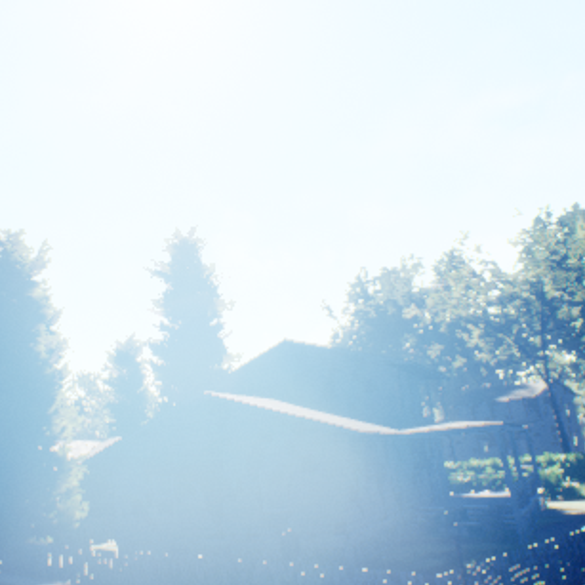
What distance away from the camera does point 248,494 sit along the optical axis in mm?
23892

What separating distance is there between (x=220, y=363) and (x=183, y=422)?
30.0 meters

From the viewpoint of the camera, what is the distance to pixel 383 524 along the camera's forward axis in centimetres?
2661

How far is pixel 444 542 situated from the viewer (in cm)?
2693

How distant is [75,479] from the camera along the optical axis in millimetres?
26870

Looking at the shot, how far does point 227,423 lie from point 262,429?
153 centimetres

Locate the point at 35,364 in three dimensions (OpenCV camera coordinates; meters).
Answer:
(-12.40, 3.64, 27.62)

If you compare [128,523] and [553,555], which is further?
[128,523]

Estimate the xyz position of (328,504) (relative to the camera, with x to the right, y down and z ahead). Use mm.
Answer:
(1060, 7656, 22727)

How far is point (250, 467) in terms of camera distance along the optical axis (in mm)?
24070

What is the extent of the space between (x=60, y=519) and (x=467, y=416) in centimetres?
6804

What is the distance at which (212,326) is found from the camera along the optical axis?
5400 cm

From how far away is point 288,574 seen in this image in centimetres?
1531

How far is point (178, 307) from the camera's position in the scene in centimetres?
5482

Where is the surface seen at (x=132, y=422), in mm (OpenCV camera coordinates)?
(-16263, 13237, 59427)

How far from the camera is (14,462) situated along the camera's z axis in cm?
2589

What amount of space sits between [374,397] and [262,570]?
1785 centimetres

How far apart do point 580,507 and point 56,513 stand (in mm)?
27658

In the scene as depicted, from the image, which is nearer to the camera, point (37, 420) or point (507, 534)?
point (37, 420)

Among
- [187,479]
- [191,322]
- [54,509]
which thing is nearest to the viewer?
[187,479]

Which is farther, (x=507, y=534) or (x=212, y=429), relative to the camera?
(x=507, y=534)

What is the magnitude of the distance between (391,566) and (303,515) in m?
3.28

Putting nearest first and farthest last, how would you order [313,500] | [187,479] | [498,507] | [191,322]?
[313,500]
[187,479]
[498,507]
[191,322]
